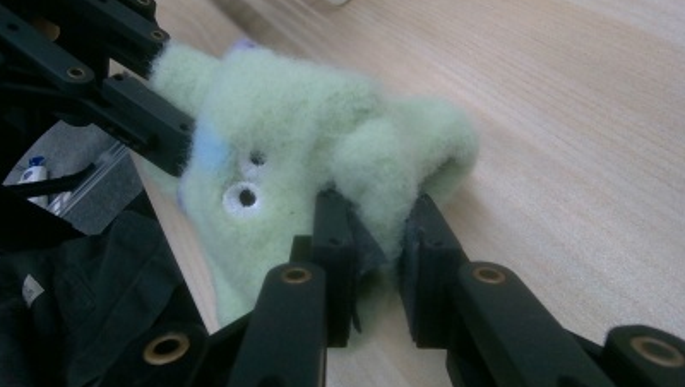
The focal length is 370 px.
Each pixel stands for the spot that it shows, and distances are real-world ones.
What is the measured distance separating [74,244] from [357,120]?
1.140 ft

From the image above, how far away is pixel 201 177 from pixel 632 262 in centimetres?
12.1

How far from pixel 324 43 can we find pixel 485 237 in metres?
0.123

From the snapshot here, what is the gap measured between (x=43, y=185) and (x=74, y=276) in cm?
116.3

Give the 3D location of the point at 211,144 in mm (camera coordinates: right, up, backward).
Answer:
(-34, 12, -94)

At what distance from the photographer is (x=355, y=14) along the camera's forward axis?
7.33 inches

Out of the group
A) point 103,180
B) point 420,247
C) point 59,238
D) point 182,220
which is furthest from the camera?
point 103,180

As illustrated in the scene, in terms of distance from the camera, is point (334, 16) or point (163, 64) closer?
point (163, 64)

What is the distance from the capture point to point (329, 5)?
0.196 m

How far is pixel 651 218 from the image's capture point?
10.8 cm

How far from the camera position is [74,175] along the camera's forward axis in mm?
1229

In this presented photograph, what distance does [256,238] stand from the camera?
97 mm

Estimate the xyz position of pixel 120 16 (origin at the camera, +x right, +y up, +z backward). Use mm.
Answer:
(-88, 70, -144)

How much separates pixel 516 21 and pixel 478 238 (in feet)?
0.300

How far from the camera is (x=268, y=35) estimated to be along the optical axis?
0.206 m

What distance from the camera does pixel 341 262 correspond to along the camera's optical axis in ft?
0.239

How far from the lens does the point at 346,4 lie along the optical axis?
0.627 feet

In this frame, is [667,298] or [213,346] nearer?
[213,346]

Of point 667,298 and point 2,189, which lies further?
point 2,189

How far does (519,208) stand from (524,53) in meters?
0.063

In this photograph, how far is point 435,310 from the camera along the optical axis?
0.249ft

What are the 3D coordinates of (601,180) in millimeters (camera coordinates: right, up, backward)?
(80, 4, -116)

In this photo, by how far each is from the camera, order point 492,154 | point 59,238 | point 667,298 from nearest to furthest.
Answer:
point 667,298 < point 492,154 < point 59,238
